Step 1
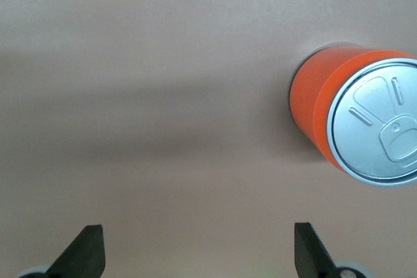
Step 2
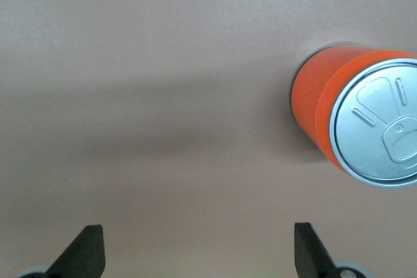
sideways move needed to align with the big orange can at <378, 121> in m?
0.205 meters right to line up with the big orange can at <378, 121>.
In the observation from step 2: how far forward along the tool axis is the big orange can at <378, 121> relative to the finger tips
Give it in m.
About 0.232 meters, forward only.
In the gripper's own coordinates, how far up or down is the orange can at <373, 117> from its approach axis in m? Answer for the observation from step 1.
0.023 meters up in the wrist view.
